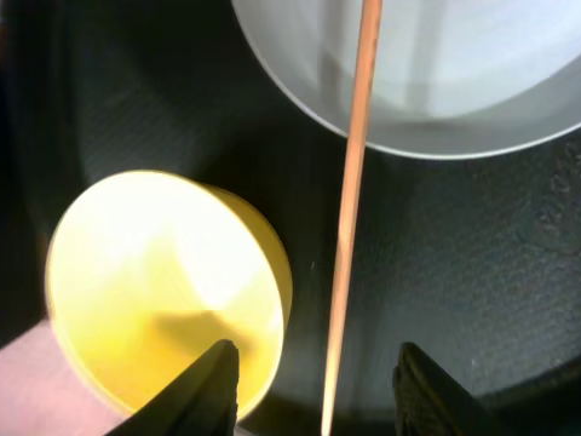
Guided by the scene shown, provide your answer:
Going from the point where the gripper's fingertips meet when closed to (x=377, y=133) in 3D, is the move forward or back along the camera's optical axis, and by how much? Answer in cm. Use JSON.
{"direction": "forward", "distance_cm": 7.0}

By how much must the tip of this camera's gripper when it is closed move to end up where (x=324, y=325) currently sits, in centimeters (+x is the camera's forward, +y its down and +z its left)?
(11.0, 2.1, -1.3)

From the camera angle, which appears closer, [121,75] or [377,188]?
[377,188]

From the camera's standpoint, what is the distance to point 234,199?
19.8cm

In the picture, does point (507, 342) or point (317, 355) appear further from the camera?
point (317, 355)

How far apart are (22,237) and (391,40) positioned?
0.794ft

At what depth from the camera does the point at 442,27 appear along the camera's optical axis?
160mm

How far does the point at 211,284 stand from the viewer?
222mm

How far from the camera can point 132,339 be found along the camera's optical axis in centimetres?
21.6

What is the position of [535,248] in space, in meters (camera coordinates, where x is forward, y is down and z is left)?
(0.165, 0.014, -0.108)

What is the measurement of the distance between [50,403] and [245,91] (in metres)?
0.266

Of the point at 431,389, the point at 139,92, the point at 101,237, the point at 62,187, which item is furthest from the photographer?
the point at 62,187

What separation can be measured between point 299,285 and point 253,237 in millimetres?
49

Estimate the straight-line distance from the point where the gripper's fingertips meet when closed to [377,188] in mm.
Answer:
107

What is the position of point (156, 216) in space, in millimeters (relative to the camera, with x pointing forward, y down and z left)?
(210, -1, 70)

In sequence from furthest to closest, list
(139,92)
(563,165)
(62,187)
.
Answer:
(62,187), (139,92), (563,165)

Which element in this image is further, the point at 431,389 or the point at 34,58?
the point at 34,58

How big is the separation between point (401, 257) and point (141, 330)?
0.146 metres

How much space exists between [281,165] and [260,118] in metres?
0.026

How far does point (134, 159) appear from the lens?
0.227 meters

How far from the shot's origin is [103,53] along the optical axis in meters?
0.221

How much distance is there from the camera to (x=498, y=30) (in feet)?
0.502

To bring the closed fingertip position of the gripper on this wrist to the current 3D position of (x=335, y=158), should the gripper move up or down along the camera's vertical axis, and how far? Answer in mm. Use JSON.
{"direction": "up", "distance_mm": 63}

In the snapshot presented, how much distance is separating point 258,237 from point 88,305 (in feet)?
0.332

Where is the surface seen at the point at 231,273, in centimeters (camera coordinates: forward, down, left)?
(21.6, 3.0, 3.2)

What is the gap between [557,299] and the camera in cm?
16.6

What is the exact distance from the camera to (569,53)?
146 millimetres
